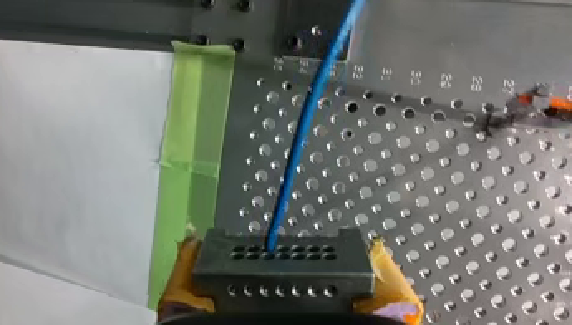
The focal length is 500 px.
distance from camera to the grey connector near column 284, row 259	116 mm
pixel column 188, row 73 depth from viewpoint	392 mm
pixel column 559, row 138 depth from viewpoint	334 mm
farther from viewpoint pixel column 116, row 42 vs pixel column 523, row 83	pixel column 116, row 42
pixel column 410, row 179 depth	356 mm
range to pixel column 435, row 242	354 mm
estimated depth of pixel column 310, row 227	373 mm
